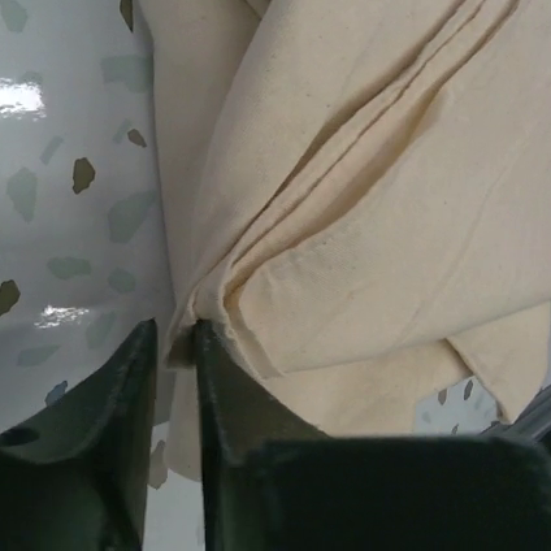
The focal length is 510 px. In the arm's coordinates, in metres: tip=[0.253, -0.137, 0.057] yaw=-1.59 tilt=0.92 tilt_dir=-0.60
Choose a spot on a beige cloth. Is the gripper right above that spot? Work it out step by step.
Beige cloth: at (372, 142)
Where the gripper would land: (176, 326)
Error right in the picture ≈ 0.062 m
Error up in the picture ≈ 0.055 m
Picture right, in the arm's axes = (cos(yaw), sin(yaw)) = (cos(-1.59), sin(-1.59)) = (-0.019, -1.000)
Picture up, in the arm's axes = (-sin(yaw), cos(yaw)) = (1.000, -0.019)
Move = error right · picture right + error up · picture up = 0.062 · (-0.019, -1.000) + 0.055 · (1.000, -0.019) = (0.054, -0.063) m
Target = tip + move = (0.253, -0.137) + (0.054, -0.063) = (0.307, -0.200) m
Length of the move = √(0.054² + (-0.063)²) = 0.083 m
Lined up (within 0.02 m)? 0.083 ≥ 0.02, so no
